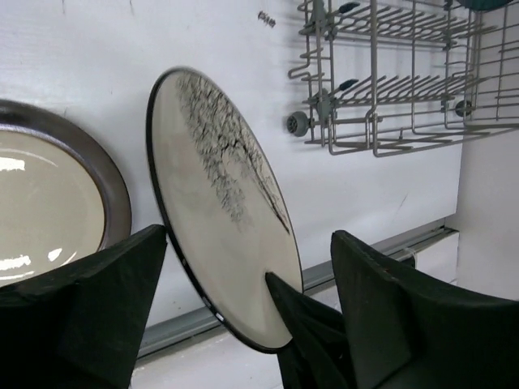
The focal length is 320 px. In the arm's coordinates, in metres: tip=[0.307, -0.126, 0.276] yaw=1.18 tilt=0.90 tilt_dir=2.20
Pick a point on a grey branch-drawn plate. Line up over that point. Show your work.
Grey branch-drawn plate: at (220, 202)
Spot straight below the gripper: (130, 181)
Gap right in the image ≈ 0.020 m
Gap up in the image ≈ 0.003 m
Image right, in the arm's axes = (cos(yaw), sin(yaw)) = (cos(1.18), sin(1.18)) = (0.381, 0.925)
Image up, in the arm's axes = (-sin(yaw), cos(yaw)) = (-0.925, 0.381)
Move = gap right × image right + gap up × image up = 0.020 × (0.381, 0.925) + 0.003 × (-0.925, 0.381) = (0.005, 0.020) m
New position = tip + move = (0.307, -0.126) + (0.005, 0.020) = (0.312, -0.106) m
Distance to move = √(0.005² + 0.020²) = 0.021 m
Lined up before the move (within 0.02 m)? 0.021 ≥ 0.02, so no
